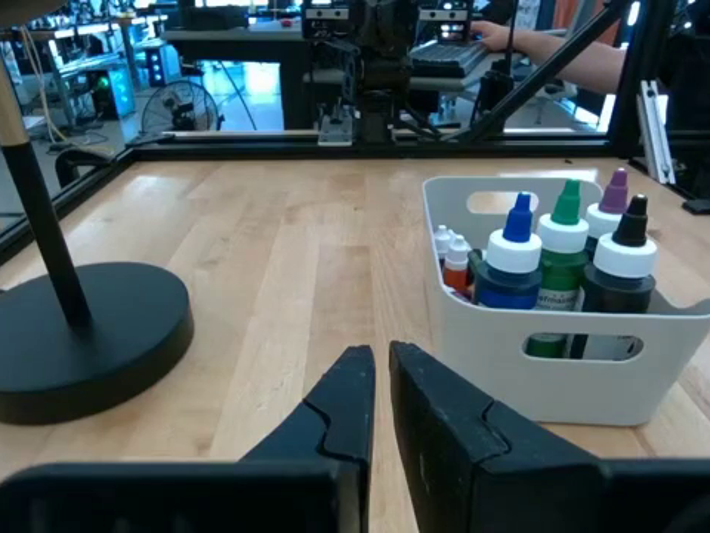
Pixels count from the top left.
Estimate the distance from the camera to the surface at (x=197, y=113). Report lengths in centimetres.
340.9
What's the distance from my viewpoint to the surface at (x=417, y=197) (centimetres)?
59.0
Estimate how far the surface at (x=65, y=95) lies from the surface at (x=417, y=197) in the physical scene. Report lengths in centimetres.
459.9
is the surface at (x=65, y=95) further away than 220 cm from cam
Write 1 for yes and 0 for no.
1
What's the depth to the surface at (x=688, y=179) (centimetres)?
74.6
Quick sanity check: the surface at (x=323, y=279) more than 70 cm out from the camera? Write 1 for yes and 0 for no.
0
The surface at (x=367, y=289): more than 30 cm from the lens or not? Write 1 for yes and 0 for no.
1
